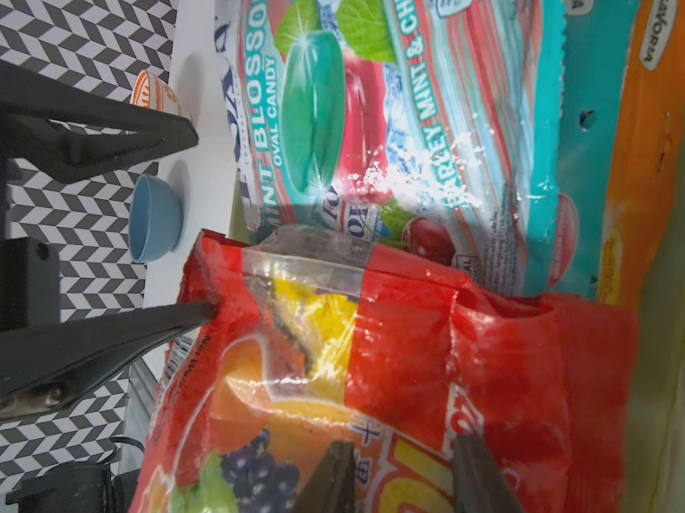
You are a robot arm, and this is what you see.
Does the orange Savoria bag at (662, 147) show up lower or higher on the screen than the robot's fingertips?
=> higher
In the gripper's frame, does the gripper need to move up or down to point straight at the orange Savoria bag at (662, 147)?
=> up
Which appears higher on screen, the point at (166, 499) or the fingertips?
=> the fingertips
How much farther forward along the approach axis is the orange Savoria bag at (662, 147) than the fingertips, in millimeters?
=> ~48 mm
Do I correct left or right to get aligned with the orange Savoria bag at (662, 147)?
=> right
